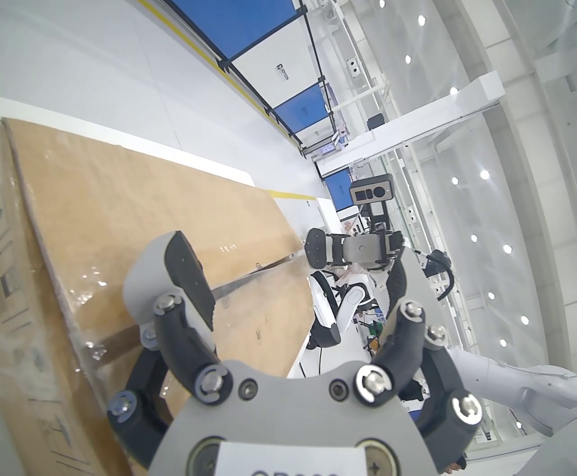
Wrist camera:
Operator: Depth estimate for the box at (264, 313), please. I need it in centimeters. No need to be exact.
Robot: Around 23 centimeters
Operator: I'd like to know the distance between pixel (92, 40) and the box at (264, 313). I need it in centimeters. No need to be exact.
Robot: Around 168 centimeters
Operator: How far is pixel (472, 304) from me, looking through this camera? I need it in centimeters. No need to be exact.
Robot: Around 704 centimeters
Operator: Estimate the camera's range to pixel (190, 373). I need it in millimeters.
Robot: Around 62 millimeters
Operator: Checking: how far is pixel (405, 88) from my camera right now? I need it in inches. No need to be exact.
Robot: Around 259 inches
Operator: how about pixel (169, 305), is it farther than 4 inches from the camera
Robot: No
